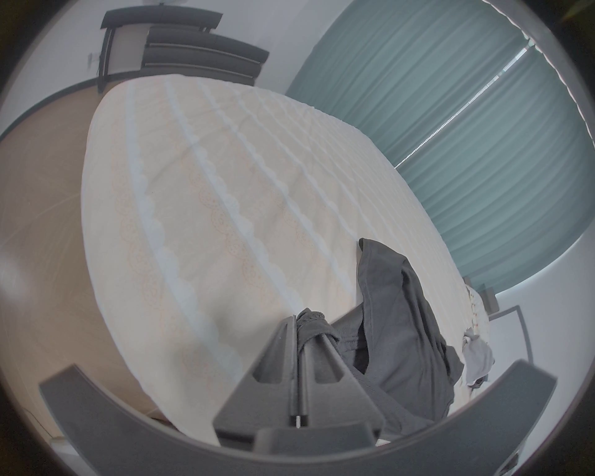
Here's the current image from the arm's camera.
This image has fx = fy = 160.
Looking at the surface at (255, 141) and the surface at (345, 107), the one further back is the surface at (345, 107).
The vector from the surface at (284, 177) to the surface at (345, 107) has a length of 1788 mm.
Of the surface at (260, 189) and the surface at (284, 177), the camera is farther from the surface at (284, 177).
